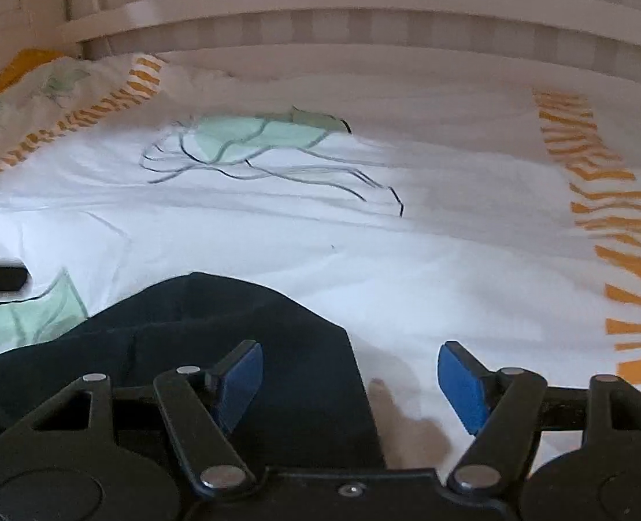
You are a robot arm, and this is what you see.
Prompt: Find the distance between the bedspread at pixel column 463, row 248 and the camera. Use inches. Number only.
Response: 11.0

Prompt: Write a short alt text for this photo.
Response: A black gripper with blue pads faces a dark cloth lying on white patterned bedding.

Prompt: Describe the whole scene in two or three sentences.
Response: White bedding with pale green shapes, thin dark lines and orange stripes fills most of the view, with a pale rail and striped fabric along the top. A black cloth lies at the lower left, and part of a dark object shows at the left edge. The black jaws of a gripper, with blue pads, reach in from the bottom.

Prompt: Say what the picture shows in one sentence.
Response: The picture shows a gripper's two open jaws in front of a piece of black fabric on a white sheet printed with green, orange and dark line patterns.

